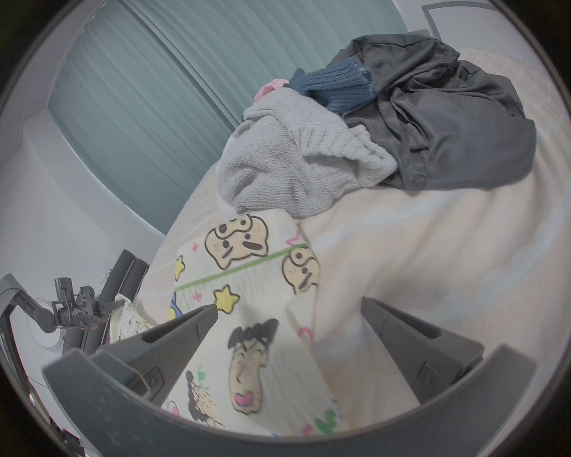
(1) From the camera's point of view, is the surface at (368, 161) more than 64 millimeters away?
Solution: Yes.
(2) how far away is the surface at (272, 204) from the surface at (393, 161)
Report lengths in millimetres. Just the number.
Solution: 111
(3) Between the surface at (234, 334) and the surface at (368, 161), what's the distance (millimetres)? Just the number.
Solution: 155
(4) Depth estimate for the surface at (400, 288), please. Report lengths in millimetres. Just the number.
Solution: 69
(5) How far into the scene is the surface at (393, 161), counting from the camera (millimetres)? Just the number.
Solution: 101
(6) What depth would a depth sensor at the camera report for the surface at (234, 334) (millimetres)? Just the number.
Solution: 84
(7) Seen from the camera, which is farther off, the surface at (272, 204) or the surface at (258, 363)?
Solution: surface at (272, 204)
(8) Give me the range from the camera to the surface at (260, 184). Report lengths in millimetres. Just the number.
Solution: 144
